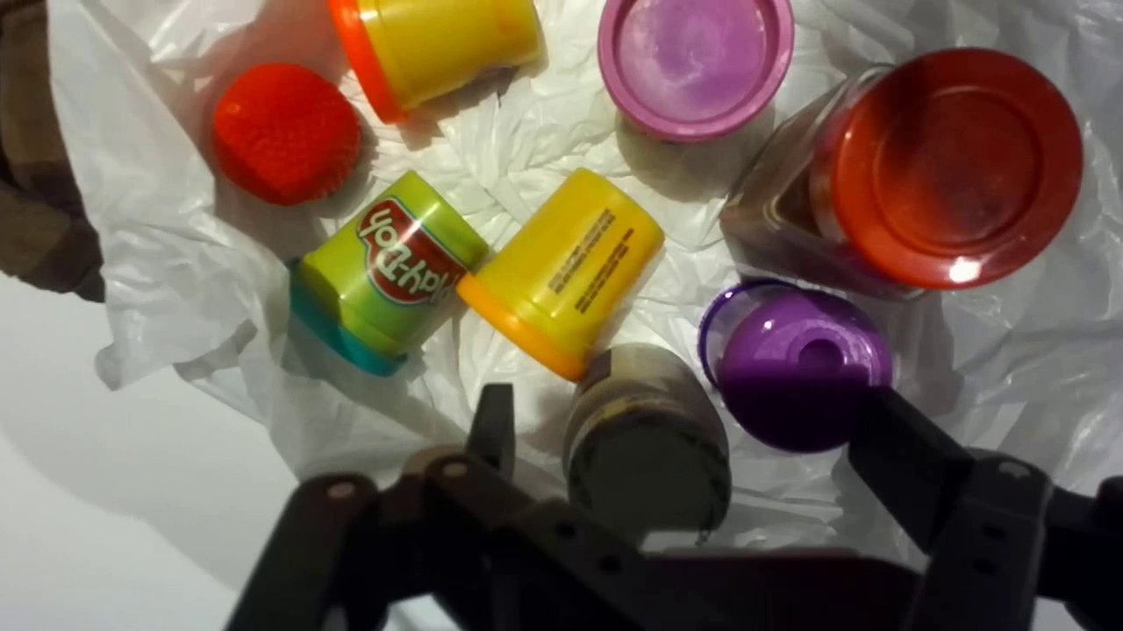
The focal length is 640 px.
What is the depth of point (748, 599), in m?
0.086
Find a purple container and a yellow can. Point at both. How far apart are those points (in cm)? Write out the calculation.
Purple container: at (696, 55), depth ≈ 17.3 cm
Yellow can: at (547, 292), depth ≈ 19.1 cm
Offset across the image ≈ 7.5 cm
Depth offset = 19.1 - 17.3 = 1.8 cm
Total distance = √(offset across the image² + depth offset²) = √(7.5² + 1.8²) = 7.7 cm
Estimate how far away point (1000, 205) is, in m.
0.117
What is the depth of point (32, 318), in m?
0.270
